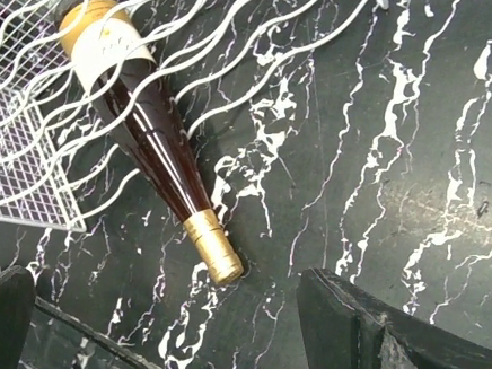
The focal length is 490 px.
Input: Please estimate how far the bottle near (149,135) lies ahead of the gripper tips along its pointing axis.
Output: Approximately 26.0 cm
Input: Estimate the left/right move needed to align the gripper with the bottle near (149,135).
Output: 2.7 cm left
